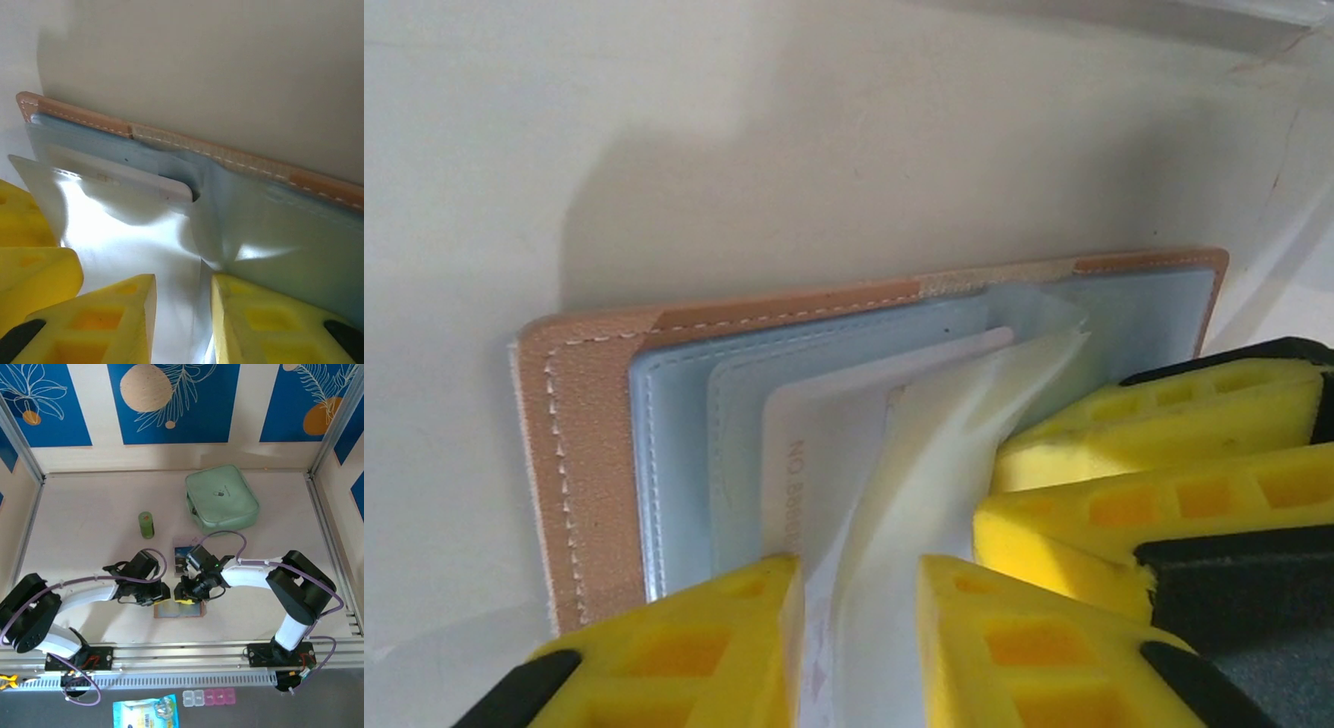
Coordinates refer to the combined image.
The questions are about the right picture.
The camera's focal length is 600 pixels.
Forward distance along the gripper's axis, fingertips to the card located at (819, 440) in inches?

0.4 inches

how far from the wallet located at (591, 440) are the gripper tips right now
Use inches.

1.8 inches

Vertical misalignment, gripper frame, to the card located at (819, 440): how much and which way in inches?

up by 0.8 inches

